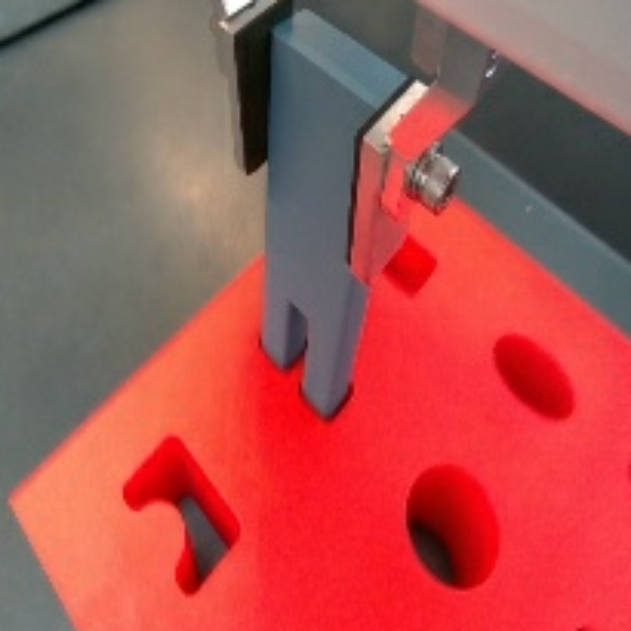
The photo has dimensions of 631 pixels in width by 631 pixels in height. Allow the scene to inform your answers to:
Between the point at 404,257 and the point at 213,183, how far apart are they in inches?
5.58

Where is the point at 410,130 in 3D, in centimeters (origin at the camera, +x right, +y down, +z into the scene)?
(2.1, -3.1, 10.8)

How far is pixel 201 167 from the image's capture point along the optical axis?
1.078 feet

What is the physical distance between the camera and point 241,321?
21.4 centimetres

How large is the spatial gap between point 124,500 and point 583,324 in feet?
0.69

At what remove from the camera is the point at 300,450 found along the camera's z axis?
0.19 m

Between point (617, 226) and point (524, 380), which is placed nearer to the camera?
point (524, 380)

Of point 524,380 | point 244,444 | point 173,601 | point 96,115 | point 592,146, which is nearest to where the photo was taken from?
point 173,601

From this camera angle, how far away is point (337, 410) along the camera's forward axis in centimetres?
19.6

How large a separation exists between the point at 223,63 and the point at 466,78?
0.07 metres

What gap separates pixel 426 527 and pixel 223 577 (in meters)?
0.10

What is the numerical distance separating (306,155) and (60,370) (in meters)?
0.18

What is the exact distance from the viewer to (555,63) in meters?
0.07

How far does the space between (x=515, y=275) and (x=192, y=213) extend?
7.63 inches

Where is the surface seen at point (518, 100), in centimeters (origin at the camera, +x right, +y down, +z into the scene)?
(14.2, -11.4, 33.9)

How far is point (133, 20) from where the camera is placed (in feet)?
1.32

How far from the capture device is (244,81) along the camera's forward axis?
5.16 inches

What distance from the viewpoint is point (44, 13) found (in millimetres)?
385

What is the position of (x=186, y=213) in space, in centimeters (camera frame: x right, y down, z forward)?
(-8.4, -5.0, 30.7)

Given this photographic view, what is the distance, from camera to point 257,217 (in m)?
0.31

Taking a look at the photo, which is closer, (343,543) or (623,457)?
(343,543)

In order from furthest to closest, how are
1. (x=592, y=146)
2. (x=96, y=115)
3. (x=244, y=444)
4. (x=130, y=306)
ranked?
1. (x=96, y=115)
2. (x=592, y=146)
3. (x=130, y=306)
4. (x=244, y=444)

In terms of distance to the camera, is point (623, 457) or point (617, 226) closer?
point (623, 457)
